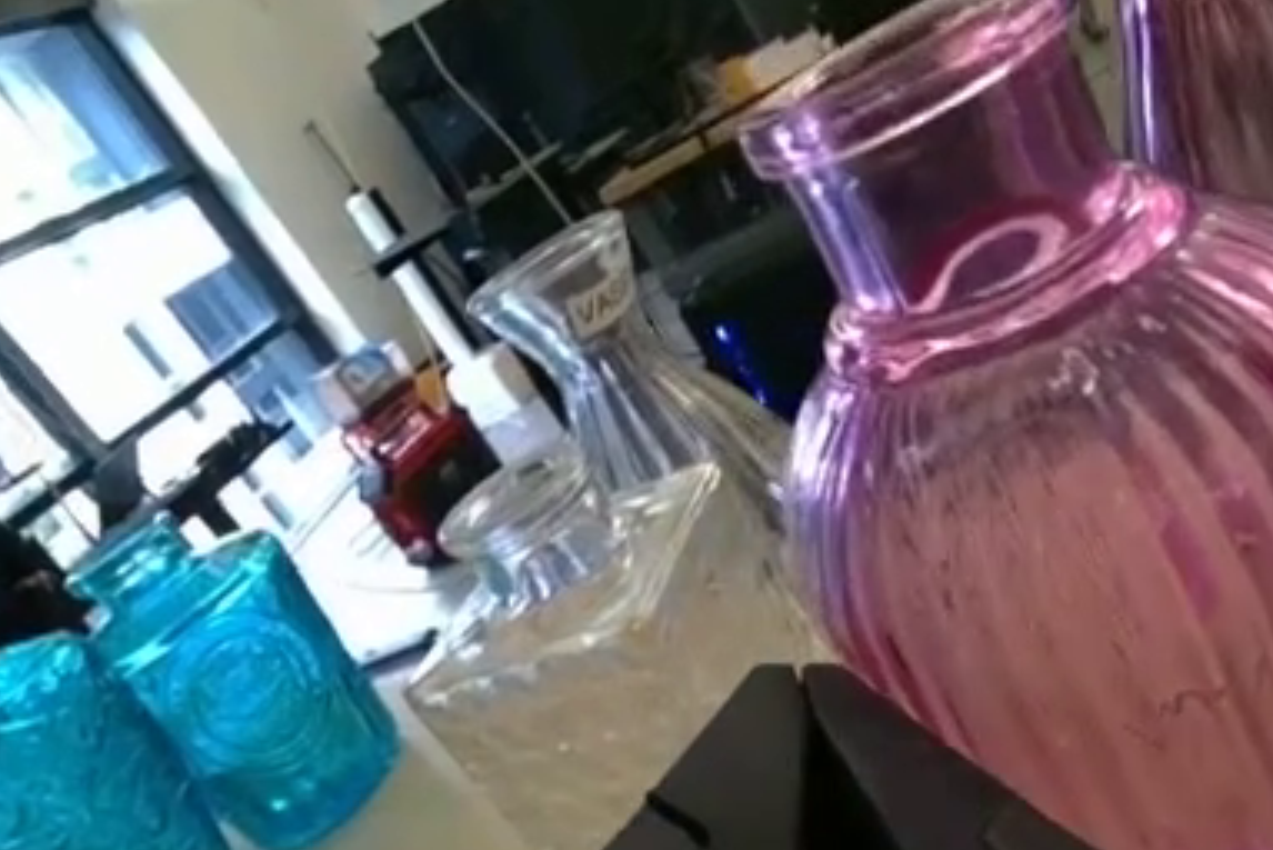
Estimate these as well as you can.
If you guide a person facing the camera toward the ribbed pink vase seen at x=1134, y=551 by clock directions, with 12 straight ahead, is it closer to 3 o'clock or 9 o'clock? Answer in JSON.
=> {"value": "9 o'clock"}
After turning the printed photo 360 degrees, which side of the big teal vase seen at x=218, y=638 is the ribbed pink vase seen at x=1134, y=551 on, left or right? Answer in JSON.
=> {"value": "right"}
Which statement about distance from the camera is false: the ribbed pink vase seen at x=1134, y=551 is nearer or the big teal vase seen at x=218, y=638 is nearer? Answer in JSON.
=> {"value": "the big teal vase is nearer"}
